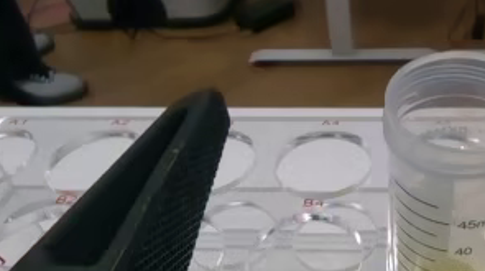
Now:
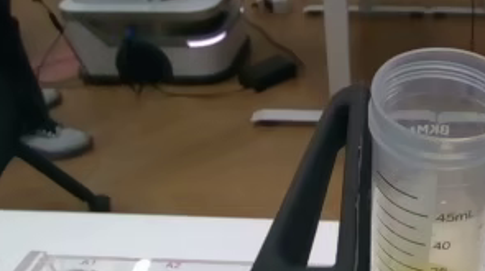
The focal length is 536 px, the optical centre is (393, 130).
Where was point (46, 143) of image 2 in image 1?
[40, 88]
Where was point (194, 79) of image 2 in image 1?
[190, 21]
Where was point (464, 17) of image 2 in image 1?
out of view
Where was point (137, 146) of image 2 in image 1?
[133, 90]
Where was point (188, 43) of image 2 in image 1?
out of view
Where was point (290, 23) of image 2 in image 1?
out of view
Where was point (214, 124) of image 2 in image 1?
[212, 65]
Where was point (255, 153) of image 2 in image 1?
[255, 94]
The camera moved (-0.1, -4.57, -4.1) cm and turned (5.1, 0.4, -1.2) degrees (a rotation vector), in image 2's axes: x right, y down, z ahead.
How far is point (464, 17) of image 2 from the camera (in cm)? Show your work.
Same point in image 1: out of view, so can't triangulate
Depth by eye ≈ 249.6 cm
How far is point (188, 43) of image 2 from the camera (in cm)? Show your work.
Same point in image 1: out of view, so can't triangulate
Depth by eye ≈ 187.2 cm
